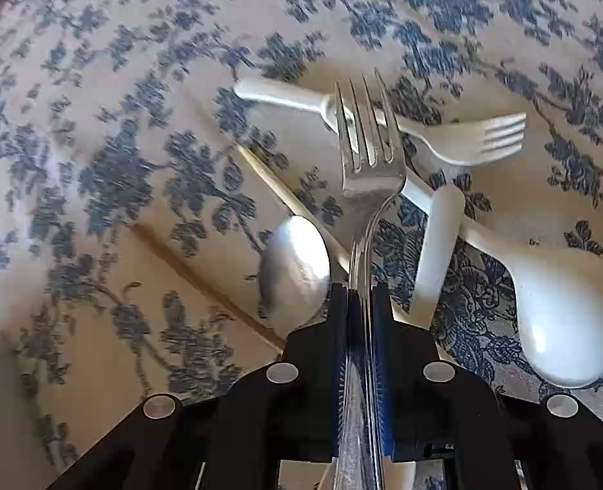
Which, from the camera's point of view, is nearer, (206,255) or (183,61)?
(206,255)

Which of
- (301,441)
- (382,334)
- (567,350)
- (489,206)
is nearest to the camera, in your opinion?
(301,441)

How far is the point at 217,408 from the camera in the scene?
0.08 meters

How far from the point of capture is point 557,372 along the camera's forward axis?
121mm

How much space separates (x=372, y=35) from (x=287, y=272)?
14.8 cm

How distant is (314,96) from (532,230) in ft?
0.40

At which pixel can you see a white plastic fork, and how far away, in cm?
[463, 139], 16.8 cm

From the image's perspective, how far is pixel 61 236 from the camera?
0.647ft

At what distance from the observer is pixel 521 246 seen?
136 millimetres

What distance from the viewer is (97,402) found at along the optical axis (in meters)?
0.16

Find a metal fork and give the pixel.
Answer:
(366, 170)

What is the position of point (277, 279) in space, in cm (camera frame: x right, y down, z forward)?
(-1.0, 1.4, 16.3)

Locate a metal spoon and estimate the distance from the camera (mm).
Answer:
(294, 266), 156 mm

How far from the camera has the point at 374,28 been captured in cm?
20.8

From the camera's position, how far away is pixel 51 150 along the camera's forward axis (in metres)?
0.23

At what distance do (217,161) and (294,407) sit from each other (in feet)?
0.47

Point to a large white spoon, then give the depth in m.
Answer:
[562,306], 0.119 m

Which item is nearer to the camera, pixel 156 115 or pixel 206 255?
pixel 206 255

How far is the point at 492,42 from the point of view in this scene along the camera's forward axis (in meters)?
0.19

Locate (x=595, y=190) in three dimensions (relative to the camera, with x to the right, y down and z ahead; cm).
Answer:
(13.7, -2.2, 14.8)
